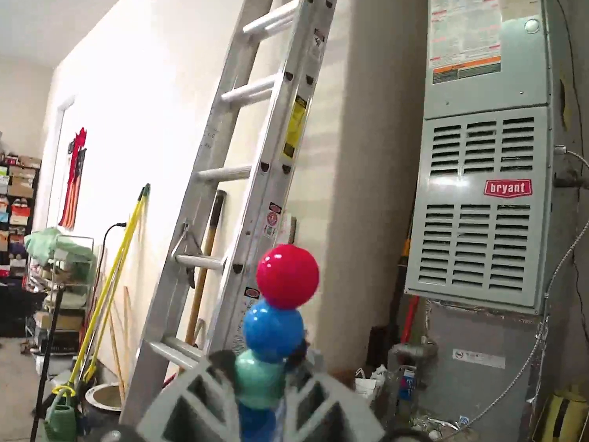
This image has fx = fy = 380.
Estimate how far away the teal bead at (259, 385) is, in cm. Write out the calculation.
Physical size ≈ 1.4 cm
Opposite edges: (259, 359), (259, 409)
Size in the image = 409 − 359 = 50 px
Depth = focal length × physical size ÷ size in the image = 380 × 1.4 ÷ 50 = 10.6 cm
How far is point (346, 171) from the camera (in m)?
1.315
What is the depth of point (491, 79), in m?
0.942
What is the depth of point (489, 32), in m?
0.945
